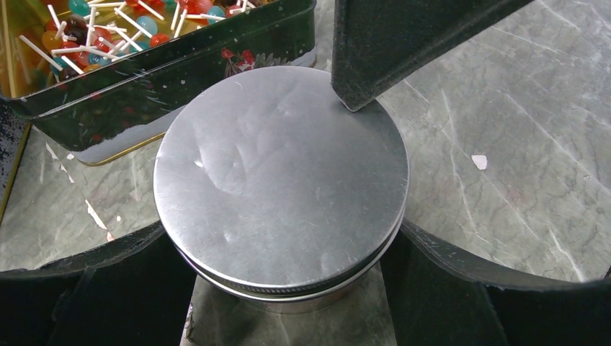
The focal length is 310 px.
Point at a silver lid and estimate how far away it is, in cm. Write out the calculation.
Position in the image: (281, 179)
Endpoints: (153, 180), (407, 180)
Apparent size = 407 - 153 = 254 px
Physical size: about 8.0 cm
Distance = focal length * physical size / apparent size = 310 * 8.0 / 254 = 9.8 cm
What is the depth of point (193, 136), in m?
0.106
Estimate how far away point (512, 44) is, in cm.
22.1
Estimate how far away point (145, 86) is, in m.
0.165
